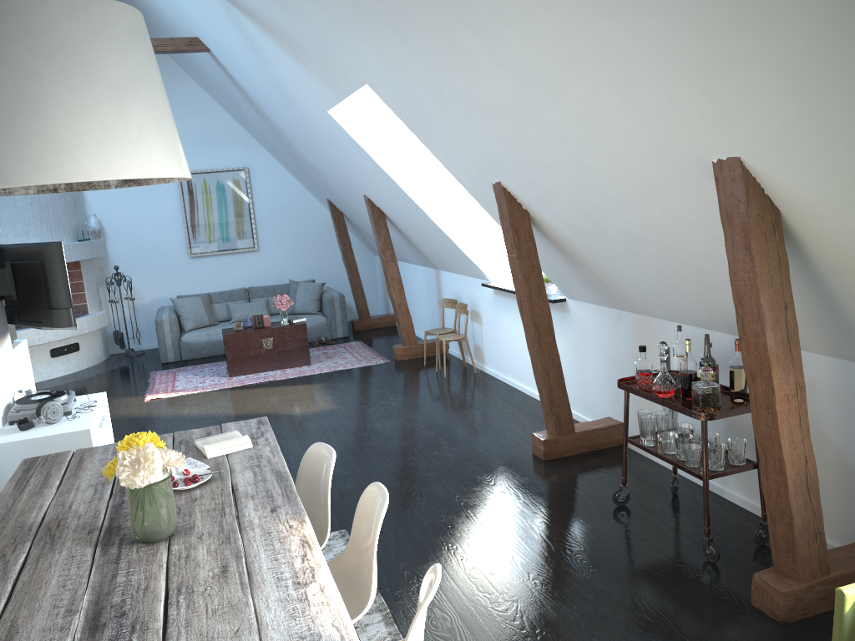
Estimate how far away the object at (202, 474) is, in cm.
296.8
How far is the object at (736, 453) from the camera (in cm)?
361.8
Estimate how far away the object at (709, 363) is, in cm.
377.4
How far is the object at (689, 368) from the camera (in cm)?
368.8
